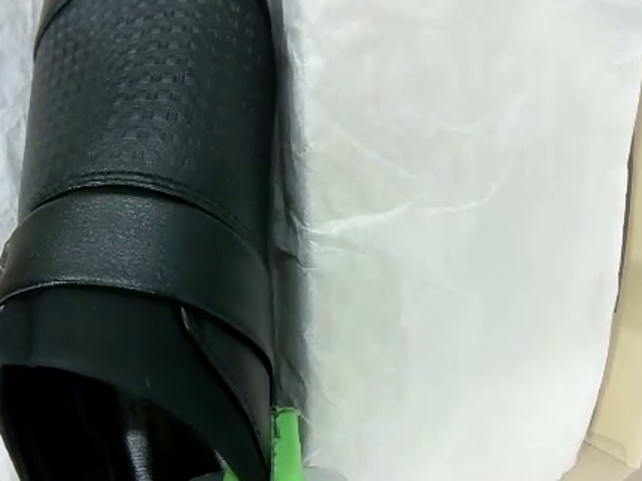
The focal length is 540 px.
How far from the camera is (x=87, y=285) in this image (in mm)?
86

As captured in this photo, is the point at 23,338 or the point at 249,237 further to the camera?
the point at 249,237

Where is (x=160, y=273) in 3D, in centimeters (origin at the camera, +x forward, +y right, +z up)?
(9.0, -2.8, -0.5)

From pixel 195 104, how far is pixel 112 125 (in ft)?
0.057

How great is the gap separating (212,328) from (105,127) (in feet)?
0.147

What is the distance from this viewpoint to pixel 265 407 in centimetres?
10.5

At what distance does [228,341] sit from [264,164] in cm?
4.4

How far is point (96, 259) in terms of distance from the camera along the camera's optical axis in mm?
87

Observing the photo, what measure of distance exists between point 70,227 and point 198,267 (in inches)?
0.97

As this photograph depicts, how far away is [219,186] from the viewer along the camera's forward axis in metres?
0.106

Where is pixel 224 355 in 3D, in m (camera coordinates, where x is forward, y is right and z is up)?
(0.095, -0.017, -0.021)

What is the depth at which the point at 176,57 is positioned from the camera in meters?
0.106

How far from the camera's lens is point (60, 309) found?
8.3 centimetres

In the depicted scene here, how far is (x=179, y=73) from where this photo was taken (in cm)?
10.5

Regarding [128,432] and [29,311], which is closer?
[29,311]

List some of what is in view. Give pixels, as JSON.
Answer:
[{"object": "white tissue paper", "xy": [468, 198]}]

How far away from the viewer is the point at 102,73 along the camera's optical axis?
103 mm
